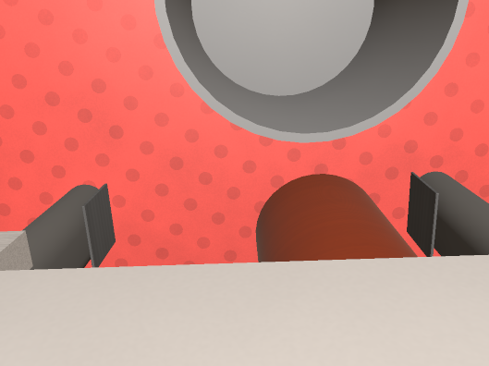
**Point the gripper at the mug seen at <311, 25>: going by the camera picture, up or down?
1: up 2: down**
1

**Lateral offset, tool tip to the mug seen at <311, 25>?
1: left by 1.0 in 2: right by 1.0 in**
2

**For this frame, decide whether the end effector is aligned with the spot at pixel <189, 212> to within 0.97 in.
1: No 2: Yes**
1

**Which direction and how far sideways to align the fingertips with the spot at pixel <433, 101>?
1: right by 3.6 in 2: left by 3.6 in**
1

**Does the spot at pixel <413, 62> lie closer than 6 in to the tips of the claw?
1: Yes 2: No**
1

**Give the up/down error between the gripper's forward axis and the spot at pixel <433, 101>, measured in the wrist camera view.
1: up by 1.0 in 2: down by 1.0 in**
1

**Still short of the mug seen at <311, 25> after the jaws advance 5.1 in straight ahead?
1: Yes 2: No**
2

